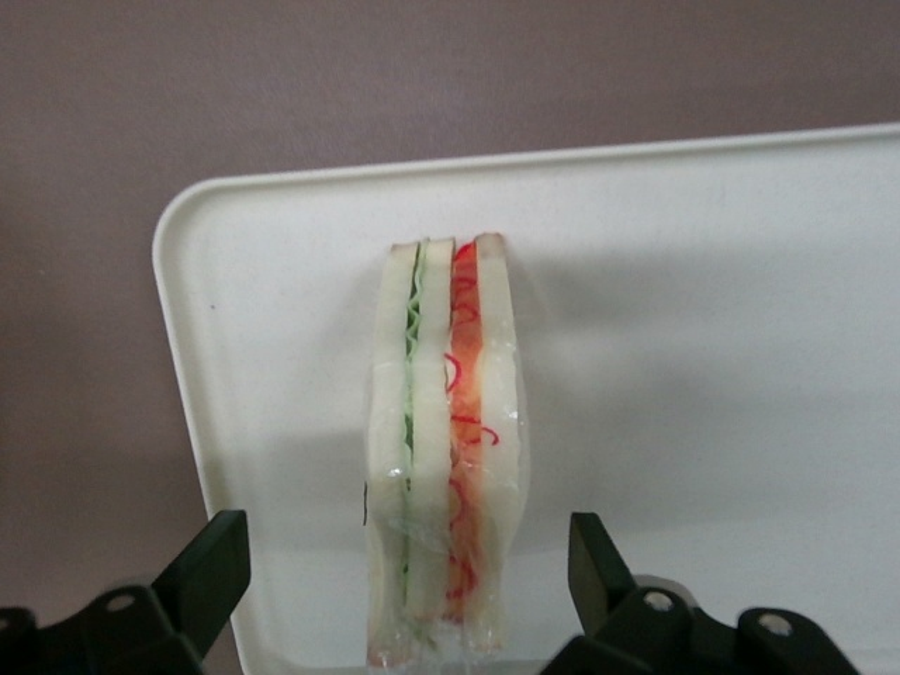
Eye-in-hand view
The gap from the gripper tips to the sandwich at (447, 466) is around 0.019 metres.
